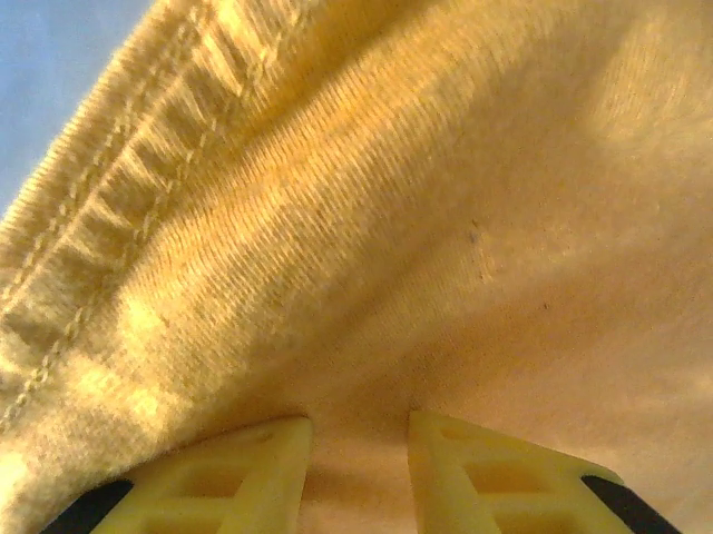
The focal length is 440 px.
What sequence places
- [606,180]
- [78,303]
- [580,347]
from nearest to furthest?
[78,303] < [606,180] < [580,347]

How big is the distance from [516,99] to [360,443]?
0.073 metres

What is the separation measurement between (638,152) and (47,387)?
0.337ft

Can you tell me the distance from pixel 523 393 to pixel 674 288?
4.2cm

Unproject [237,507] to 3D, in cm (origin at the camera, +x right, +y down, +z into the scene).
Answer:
(-1.5, 3.2, 5.7)

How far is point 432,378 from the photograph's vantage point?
0.302 ft

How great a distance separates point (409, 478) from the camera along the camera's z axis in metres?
0.105

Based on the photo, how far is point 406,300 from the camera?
0.077 meters

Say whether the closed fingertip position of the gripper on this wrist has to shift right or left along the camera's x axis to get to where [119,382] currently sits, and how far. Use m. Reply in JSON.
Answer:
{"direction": "left", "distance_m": 0.034}

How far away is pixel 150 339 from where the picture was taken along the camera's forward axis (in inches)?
2.49

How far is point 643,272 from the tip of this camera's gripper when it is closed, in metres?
0.072

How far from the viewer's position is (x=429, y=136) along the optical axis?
2.40 inches

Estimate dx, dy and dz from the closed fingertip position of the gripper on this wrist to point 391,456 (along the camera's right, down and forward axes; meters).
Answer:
(0.009, 0.008, 0.007)

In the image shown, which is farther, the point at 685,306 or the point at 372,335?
the point at 685,306

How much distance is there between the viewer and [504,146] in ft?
0.228

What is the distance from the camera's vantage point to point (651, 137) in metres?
0.076

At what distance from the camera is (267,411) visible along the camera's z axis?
81 millimetres

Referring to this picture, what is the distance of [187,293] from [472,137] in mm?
48

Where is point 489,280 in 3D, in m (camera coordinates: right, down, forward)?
(0.027, 0.002, 0.084)

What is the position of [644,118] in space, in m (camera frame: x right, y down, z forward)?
(0.050, -0.026, 0.074)

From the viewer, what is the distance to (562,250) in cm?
8.5

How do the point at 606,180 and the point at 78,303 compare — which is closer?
the point at 78,303

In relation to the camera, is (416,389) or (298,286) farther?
(416,389)

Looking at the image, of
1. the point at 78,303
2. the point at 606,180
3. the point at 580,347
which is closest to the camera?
the point at 78,303

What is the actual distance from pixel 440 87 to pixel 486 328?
0.050 m

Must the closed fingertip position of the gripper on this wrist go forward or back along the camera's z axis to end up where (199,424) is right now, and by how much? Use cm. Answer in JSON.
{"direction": "back", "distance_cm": 2.1}
